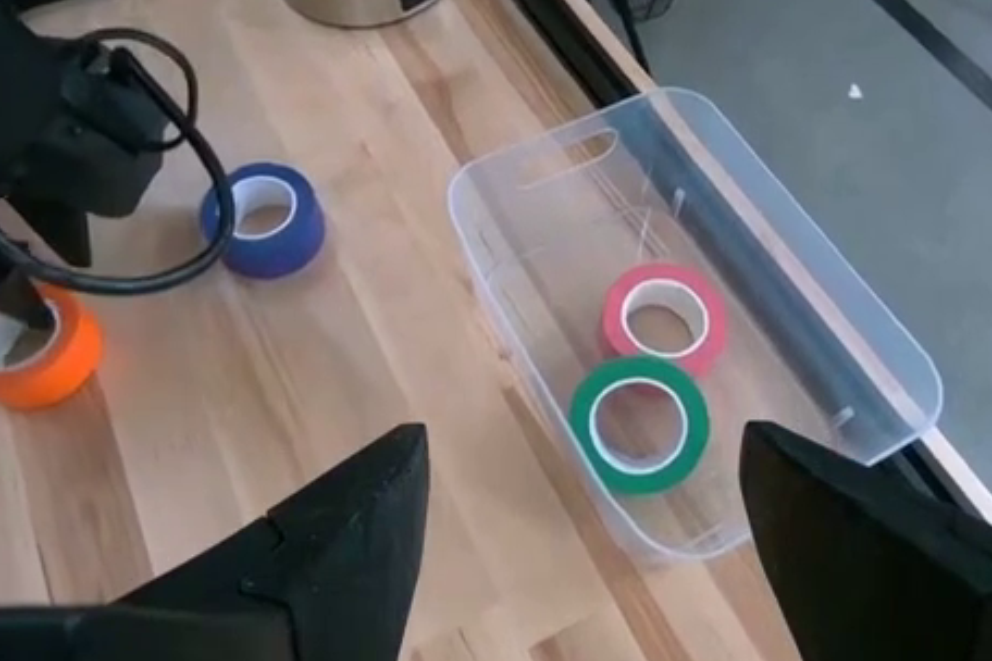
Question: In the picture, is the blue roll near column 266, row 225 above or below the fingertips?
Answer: Above

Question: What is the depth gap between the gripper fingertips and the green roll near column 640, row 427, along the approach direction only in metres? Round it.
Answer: 0.21 meters

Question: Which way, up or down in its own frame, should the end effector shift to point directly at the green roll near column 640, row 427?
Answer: Down

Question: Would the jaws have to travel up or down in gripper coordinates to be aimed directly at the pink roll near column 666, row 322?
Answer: Down

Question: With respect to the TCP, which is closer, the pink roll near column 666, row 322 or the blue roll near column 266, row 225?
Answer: The pink roll

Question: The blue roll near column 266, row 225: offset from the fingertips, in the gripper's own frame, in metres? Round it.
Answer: 0.16 meters left, then 0.03 meters down, then 0.29 meters forward

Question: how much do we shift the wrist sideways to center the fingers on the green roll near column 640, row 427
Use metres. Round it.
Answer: 0.04 meters right

